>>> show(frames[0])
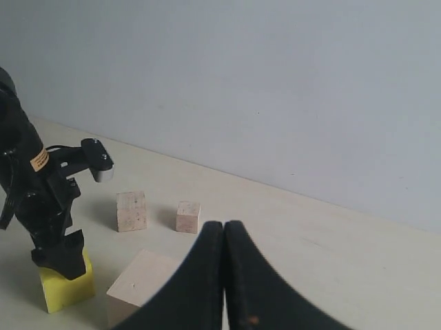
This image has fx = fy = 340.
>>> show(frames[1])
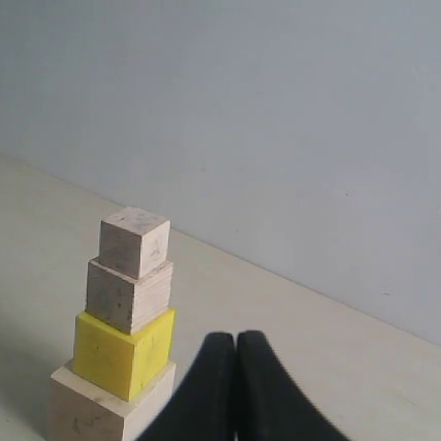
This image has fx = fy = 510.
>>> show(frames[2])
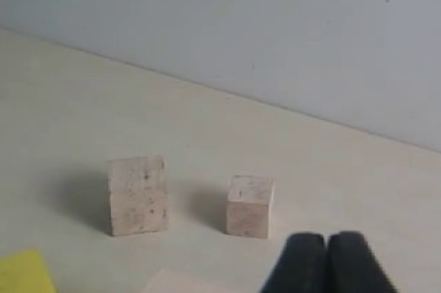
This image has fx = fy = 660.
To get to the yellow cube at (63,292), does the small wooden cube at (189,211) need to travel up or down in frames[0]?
down
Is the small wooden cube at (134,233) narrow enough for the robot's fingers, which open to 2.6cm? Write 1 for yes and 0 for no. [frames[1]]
0
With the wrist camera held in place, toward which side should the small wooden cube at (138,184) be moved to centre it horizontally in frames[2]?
right
